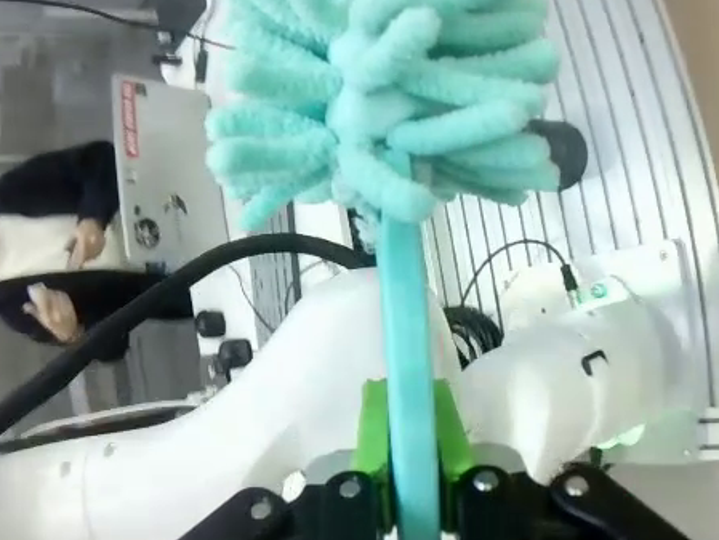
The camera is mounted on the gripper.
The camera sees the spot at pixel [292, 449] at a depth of 27.6 cm.
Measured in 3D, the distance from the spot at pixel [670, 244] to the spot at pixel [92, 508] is 53.7 cm.
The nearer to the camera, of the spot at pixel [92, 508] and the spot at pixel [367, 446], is the spot at pixel [367, 446].
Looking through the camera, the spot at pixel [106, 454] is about 27.3 cm away.
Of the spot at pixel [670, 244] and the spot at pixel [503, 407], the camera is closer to the spot at pixel [503, 407].
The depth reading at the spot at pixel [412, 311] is 11.1 cm.
